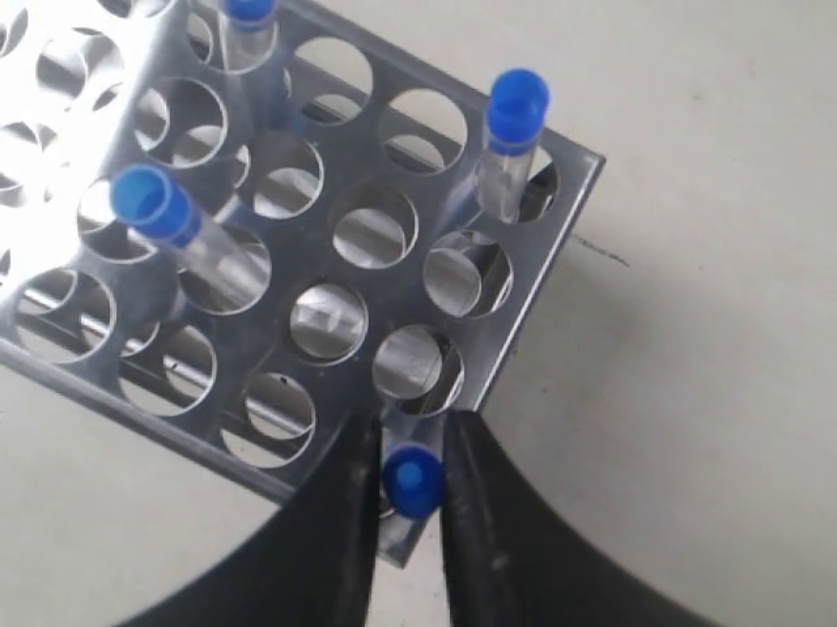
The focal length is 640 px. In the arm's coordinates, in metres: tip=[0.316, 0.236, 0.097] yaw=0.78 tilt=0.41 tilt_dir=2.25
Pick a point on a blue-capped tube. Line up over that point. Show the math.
Blue-capped tube: pixel (413, 481)
Going straight down, the gripper lands at: (414, 457)
Error right in the image ~ -0.001 m
Error up in the image ~ -0.001 m
Image right, in the arm's axes = (cos(yaw), sin(yaw)) = (cos(0.78), sin(0.78)) = (0.711, 0.703)
Image up, in the arm's axes = (-sin(yaw), cos(yaw)) = (-0.703, 0.711)
Move = error right * image right + error up * image up = -0.001 * (0.711, 0.703) + (-0.001) * (-0.703, 0.711) = (0.000, -0.001) m
Target = tip + move = (0.316, 0.236) + (0.000, -0.001) = (0.316, 0.235) m
Length of the move = sqrt(0.000**2 + (-0.001)**2) = 0.001 m
Lined up before the move (within 0.02 m)? 0.001 < 0.02, so yes
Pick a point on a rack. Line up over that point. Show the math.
Rack: pixel (328, 111)
Going straight down, the gripper lands at: (414, 457)
Error right in the image ~ -0.020 m
Error up in the image ~ 0.078 m
Image right, in the arm's axes = (cos(yaw), sin(yaw)) = (cos(0.78), sin(0.78)) = (0.711, 0.703)
Image up, in the arm's axes = (-sin(yaw), cos(yaw)) = (-0.703, 0.711)
Move = error right * image right + error up * image up = -0.020 * (0.711, 0.703) + 0.078 * (-0.703, 0.711) = (-0.069, 0.041) m
Target = tip + move = (0.316, 0.236) + (-0.069, 0.041) = (0.247, 0.277) m
Length of the move = sqrt((-0.069)**2 + 0.041**2) = 0.080 m
Lined up before the move (within 0.02 m)? 0.080 >= 0.02, so no
